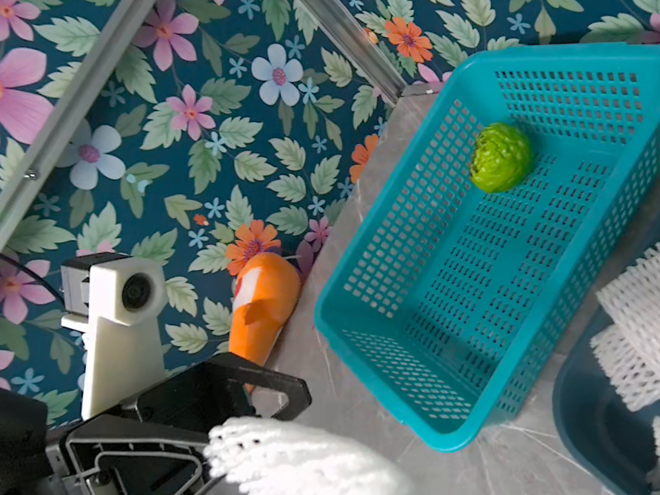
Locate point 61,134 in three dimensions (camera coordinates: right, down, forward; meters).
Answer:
(-0.330, -0.128, 0.609)

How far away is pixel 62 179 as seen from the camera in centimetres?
64.7

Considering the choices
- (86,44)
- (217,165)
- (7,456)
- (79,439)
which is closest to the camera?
(79,439)

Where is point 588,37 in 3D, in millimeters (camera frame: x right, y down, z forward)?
(305, -229, 511)

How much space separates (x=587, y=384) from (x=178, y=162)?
622 mm

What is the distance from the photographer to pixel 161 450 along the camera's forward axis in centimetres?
23.9

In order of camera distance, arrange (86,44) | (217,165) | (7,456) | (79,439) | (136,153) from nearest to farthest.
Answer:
(79,439) < (7,456) < (86,44) < (136,153) < (217,165)

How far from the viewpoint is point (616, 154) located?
17.56 inches

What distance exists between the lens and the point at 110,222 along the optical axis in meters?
0.687

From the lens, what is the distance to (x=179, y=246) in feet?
2.437

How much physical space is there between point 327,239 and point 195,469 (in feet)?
1.872

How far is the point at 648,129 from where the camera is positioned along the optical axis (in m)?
0.315

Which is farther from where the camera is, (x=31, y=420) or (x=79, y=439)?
(x=31, y=420)

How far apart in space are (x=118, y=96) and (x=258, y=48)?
0.725 feet

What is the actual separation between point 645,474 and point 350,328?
308 millimetres

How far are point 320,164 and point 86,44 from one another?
378 millimetres

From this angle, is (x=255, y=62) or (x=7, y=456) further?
(x=255, y=62)

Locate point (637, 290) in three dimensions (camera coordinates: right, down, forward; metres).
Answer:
(0.220, 0.029, 0.294)

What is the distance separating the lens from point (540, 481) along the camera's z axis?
356mm

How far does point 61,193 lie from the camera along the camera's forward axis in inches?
25.62

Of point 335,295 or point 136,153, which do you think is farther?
point 136,153

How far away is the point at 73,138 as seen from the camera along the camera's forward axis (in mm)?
645

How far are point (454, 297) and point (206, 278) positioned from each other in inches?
17.25
